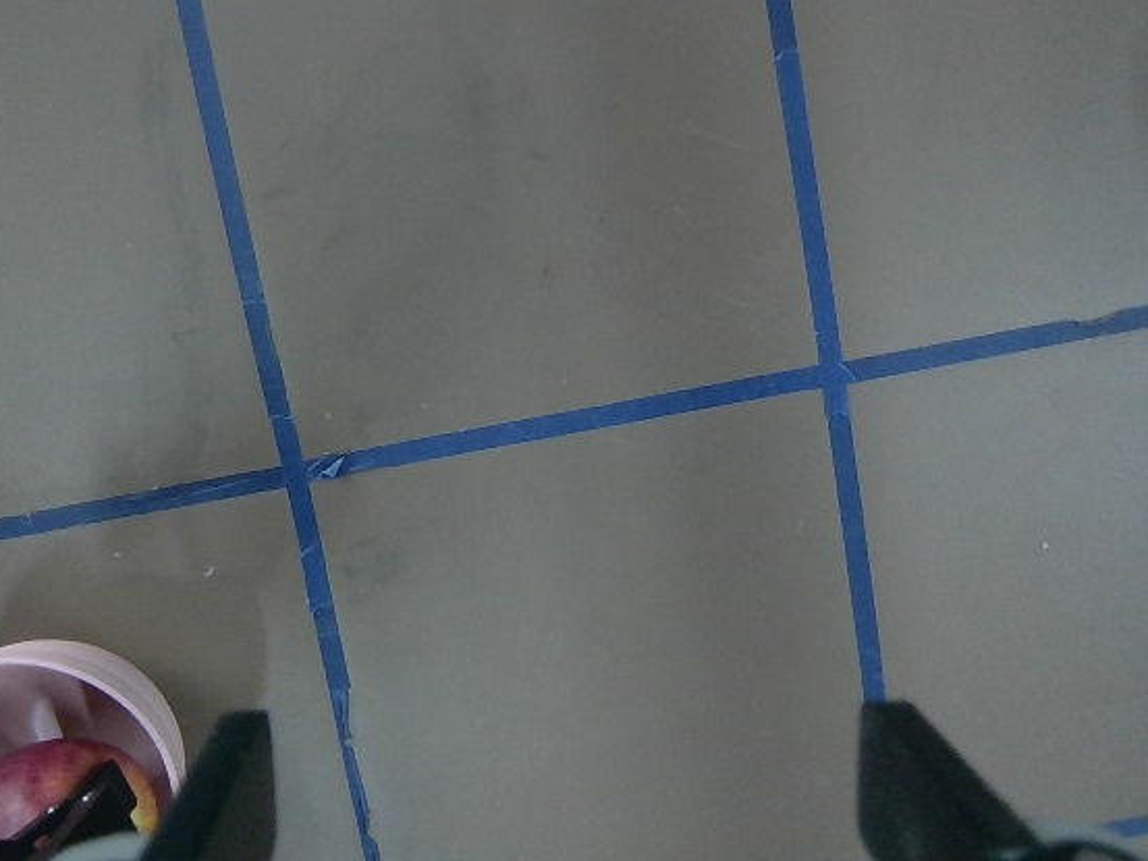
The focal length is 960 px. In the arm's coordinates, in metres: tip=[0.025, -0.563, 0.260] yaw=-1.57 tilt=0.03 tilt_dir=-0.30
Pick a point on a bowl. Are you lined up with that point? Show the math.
Bowl: pixel (7, 712)
Going straight down, the gripper lands at: (516, 472)
Gap right in the image ≈ -0.222 m
Gap up in the image ≈ -0.099 m
Image right, in the arm's axes = (cos(yaw), sin(yaw)) = (cos(-1.57), sin(-1.57)) = (0.001, -1.000)
Image up, in the arm's axes = (-sin(yaw), cos(yaw)) = (1.000, 0.001)
Move = gap right × image right + gap up × image up = -0.222 × (0.001, -1.000) + (-0.099) × (1.000, 0.001) = (-0.099, 0.222) m
Target = tip + move = (0.025, -0.563) + (-0.099, 0.222) = (-0.074, -0.341) m
Length of the move = √((-0.099)² + 0.222²) = 0.243 m
Lined up (within 0.02 m)? 0.243 ≥ 0.02, so no
